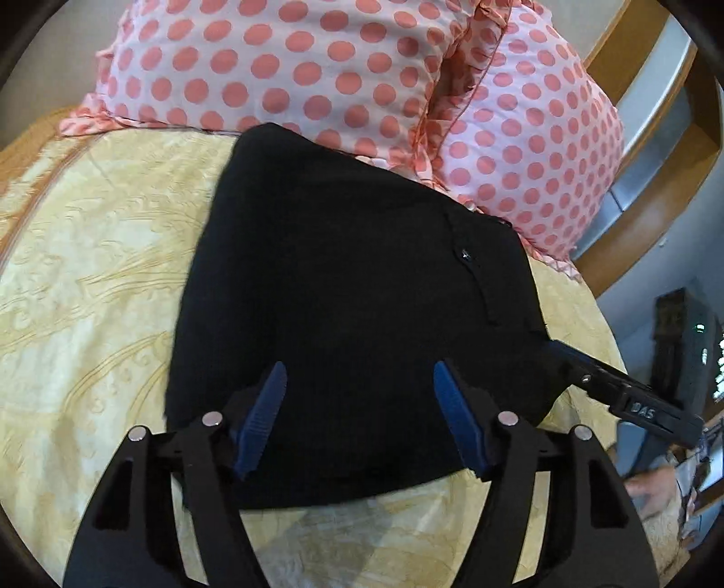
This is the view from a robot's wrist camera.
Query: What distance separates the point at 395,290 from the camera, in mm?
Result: Depth: 164 millimeters.
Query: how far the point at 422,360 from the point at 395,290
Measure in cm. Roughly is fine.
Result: Just about 4 centimeters.
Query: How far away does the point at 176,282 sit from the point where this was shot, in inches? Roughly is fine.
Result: Somewhere near 5 inches.
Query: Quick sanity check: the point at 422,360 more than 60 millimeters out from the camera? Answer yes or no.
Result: yes
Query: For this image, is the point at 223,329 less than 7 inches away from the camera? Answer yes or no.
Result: yes
